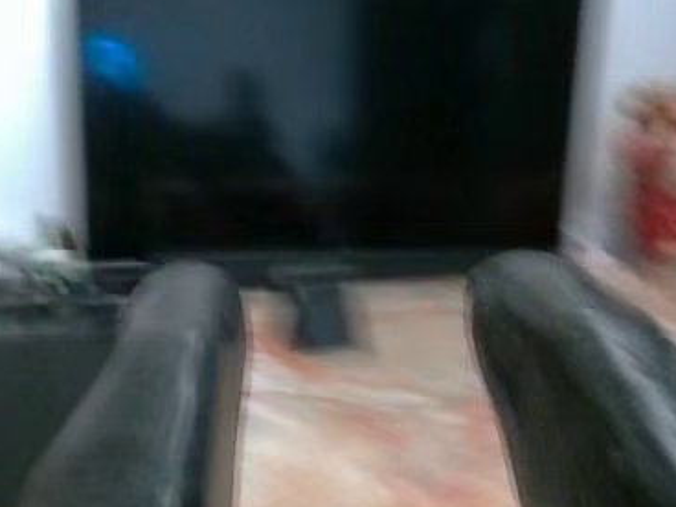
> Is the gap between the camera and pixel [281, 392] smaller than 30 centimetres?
no
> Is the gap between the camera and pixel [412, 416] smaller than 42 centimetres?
no
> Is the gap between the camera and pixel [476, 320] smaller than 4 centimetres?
no
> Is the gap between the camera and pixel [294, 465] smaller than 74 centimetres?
yes
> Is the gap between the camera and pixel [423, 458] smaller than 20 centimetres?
no
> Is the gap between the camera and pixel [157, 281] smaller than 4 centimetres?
no
